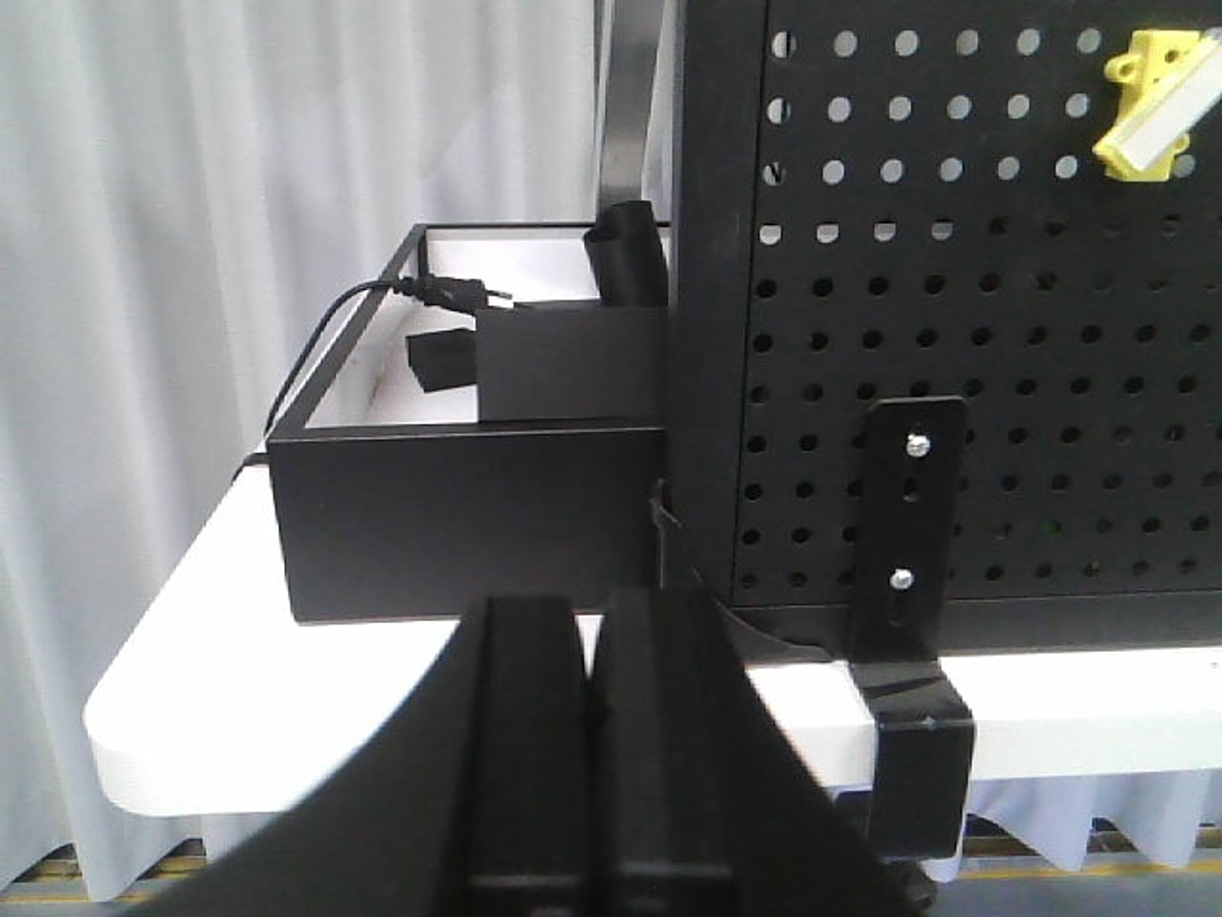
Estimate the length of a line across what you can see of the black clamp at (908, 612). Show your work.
True span ≈ 14.6 cm
Edge pixels: (902, 400), (915, 857)
Apparent span = √((915 − 902)² + (857 − 400)²) = 457 px
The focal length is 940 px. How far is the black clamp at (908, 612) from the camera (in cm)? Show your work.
Depth = focal length × true span / apparent span = 940 × 14.6 / 457 = 30.0 cm
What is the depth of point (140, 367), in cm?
99.8
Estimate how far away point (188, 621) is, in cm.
34.2
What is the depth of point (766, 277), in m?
0.27
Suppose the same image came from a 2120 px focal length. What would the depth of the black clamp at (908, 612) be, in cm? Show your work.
Depth = focal length × true span / apparent span = 2120 × 14.6 / 457 = 67.7 cm
